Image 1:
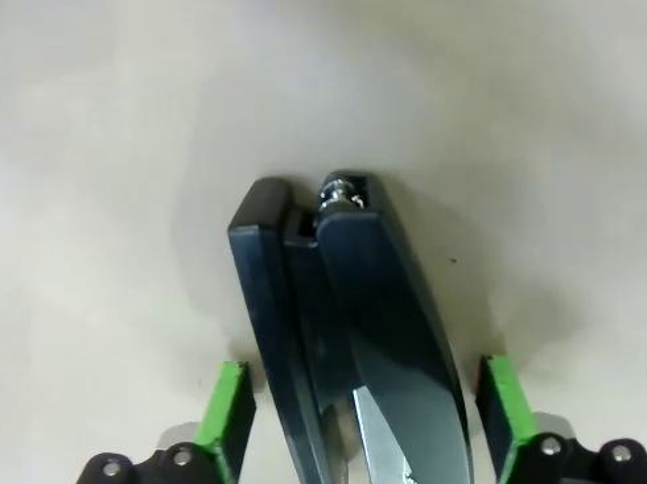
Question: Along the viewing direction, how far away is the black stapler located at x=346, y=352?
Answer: 4.3 inches

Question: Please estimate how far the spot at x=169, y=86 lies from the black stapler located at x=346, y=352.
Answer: 3.1 inches

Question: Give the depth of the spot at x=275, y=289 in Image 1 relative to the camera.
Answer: 4.0 inches

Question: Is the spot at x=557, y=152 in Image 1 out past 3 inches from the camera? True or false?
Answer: True

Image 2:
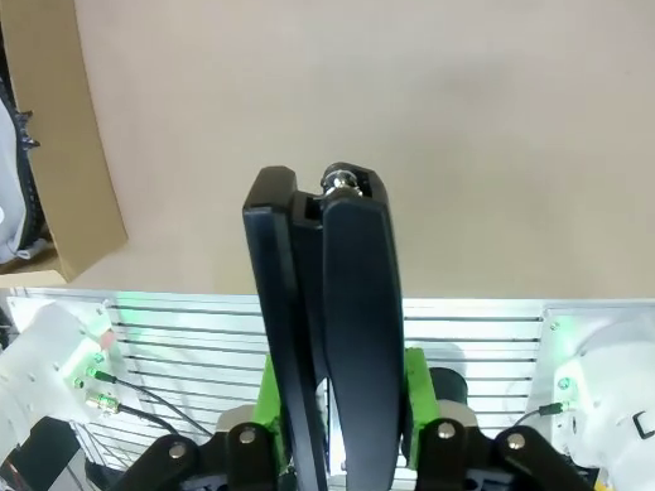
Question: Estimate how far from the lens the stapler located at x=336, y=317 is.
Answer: 4.0 inches

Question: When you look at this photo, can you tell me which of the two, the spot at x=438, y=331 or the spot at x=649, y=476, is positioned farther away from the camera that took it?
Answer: The spot at x=438, y=331

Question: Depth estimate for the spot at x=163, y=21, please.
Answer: 11.7 inches

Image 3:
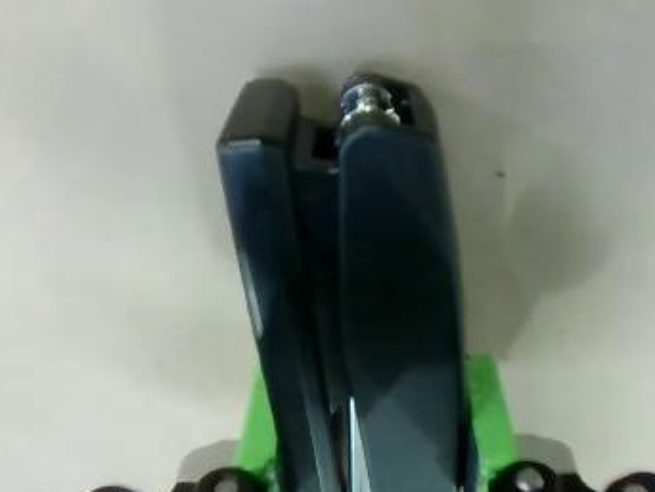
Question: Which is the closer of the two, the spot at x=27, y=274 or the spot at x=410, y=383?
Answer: The spot at x=410, y=383

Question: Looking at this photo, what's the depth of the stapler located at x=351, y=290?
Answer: 4.2 inches

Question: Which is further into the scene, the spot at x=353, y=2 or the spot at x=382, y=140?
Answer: The spot at x=353, y=2

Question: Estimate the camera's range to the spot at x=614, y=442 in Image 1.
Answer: 3.6 inches

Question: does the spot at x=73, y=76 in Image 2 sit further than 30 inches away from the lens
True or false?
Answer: False

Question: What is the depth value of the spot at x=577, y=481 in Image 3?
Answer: 4.2 inches

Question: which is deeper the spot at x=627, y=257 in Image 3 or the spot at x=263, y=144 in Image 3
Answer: The spot at x=627, y=257 in Image 3

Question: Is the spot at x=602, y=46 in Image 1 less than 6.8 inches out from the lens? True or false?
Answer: True

